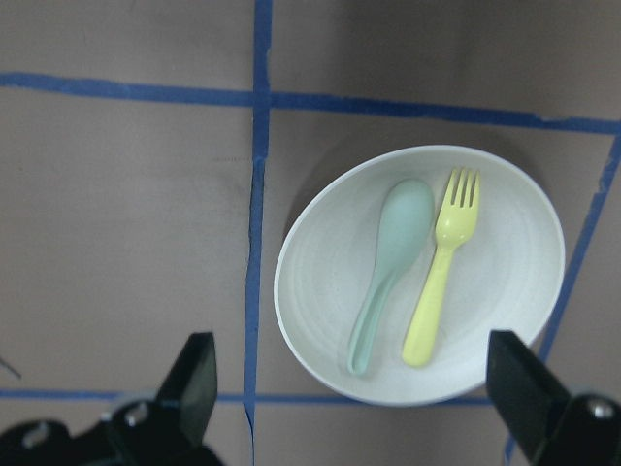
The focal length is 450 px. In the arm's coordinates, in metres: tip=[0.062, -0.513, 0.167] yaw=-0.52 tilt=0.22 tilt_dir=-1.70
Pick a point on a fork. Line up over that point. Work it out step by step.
Fork: at (456, 223)
Going straight down, the gripper lands at: (322, 207)
Offset right in the picture ~ 0.088 m
Offset up in the picture ~ -0.014 m
Picture right, in the arm's axes = (cos(yaw), sin(yaw)) = (cos(-0.52), sin(-0.52)) = (0.868, -0.497)
Picture up, in the arm's axes = (-sin(yaw), cos(yaw)) = (0.497, 0.868)
Move = offset right * picture right + offset up * picture up = 0.088 * (0.868, -0.497) + (-0.014) * (0.497, 0.868) = (0.069, -0.056) m
Goal = tip + move = (0.062, -0.513) + (0.069, -0.056) = (0.131, -0.569) m
Distance to move = sqrt(0.069**2 + (-0.056)**2) = 0.089 m
Lined up to begin with (within 0.02 m)? 0.089 >= 0.02, so no
